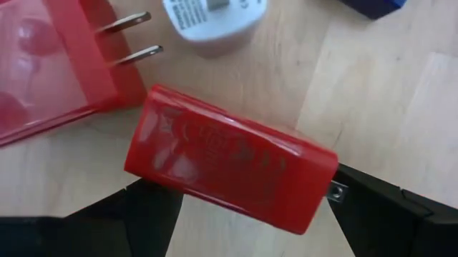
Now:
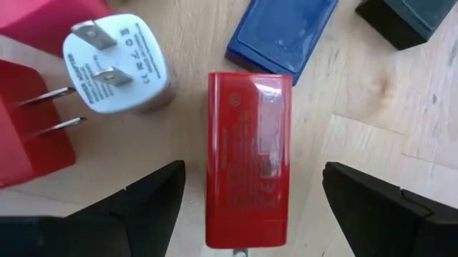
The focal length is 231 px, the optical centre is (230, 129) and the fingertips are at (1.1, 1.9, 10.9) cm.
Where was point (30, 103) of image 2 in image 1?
[107, 29]
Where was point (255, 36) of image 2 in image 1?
out of view
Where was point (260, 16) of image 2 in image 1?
out of view
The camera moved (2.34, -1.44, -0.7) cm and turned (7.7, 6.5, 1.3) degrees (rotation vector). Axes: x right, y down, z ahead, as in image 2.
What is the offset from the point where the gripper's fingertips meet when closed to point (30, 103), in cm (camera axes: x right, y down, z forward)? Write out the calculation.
In image 1: (107, 29)
Lens distortion: small
With the camera's turn undone = (107, 29) rotated by (-7.7, -6.5, -1.3) degrees = (76, 62)
Parallax in x = 76 − 30 = 46 px
Pixels from centre = 76 − 230 = -154 px
Depth = (focal length × move right − pixels from centre × move ahead) / parallax = (231 × 2.34 − (-154) × (-0.7)) / 46 = (540.54 − 107.8) / 46 = 432.74 / 46 = 9.4 cm
Right of the camera ≈ -8.3 cm
Down from the camera ≈ -1.1 cm
Offset = (right, down, depth) − fingertips = (-8.3, -1.1, 9.4) − (1.1, 1.9, 10.9) = (-9.4, -3.0, -1.5) cm
Between the fingers? no
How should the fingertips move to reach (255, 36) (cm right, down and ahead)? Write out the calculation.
In image 1: out of view, so can't triangulate
Depth by eye ≈ 9.8 cm
Right of the camera = (x − centre x) × depth / focal length = (255 − 230) × 9.8 / 231 = 1.1 cm
Down from the camera = (y − centre y) × depth / focal length = (36 − 129) × 9.8 / 231 = -3.9 cm
Offset = (right, down, depth) − fingertips = (1.1, -3.9, 9.8) − (1.1, 1.9, 10.9) = (0.0, -5.8, -1.1) cm
Between the fingers? no
